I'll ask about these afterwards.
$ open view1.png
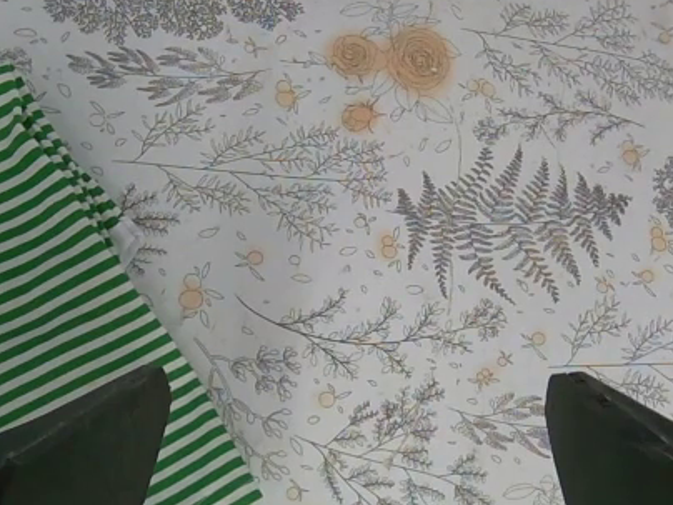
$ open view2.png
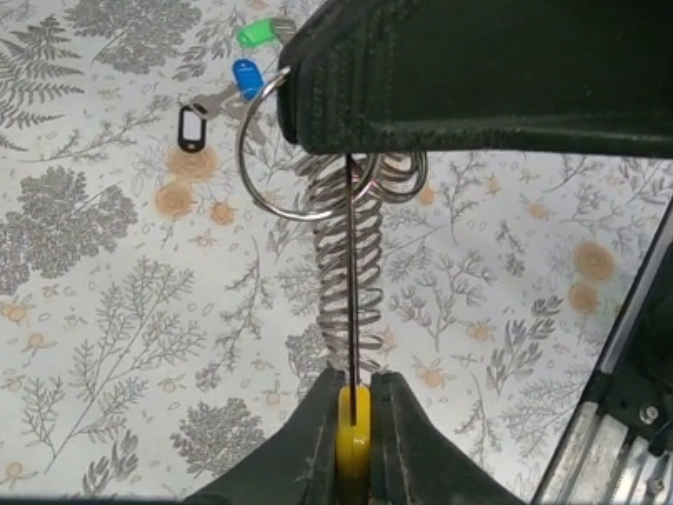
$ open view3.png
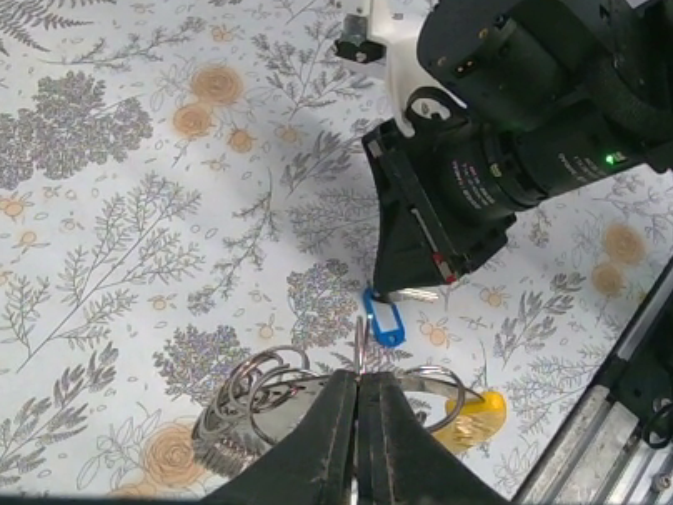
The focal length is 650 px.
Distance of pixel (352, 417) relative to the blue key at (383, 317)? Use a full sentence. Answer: The distance separating the blue key at (383, 317) and pixel (352, 417) is roughly 0.352 m.
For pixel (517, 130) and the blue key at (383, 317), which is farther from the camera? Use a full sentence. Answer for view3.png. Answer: Of the two, pixel (517, 130) and the blue key at (383, 317), the farther is the blue key at (383, 317).
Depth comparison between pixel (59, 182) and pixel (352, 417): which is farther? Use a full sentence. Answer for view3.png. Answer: Of pixel (59, 182) and pixel (352, 417), the one farther from the camera is pixel (59, 182).
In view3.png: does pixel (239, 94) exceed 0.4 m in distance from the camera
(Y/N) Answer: Y
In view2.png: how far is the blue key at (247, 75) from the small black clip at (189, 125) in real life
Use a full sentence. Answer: A straight line from the small black clip at (189, 125) to the blue key at (247, 75) would be 0.075 m long.
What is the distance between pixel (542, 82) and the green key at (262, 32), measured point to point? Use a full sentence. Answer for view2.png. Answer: The Euclidean distance from pixel (542, 82) to the green key at (262, 32) measures 0.567 m.
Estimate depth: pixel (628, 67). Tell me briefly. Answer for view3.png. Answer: Pixel (628, 67) has a depth from the camera of 0.264 m.
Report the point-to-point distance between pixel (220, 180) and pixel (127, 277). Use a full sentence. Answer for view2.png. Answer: A straight line from pixel (220, 180) to pixel (127, 277) would be 0.111 m long.
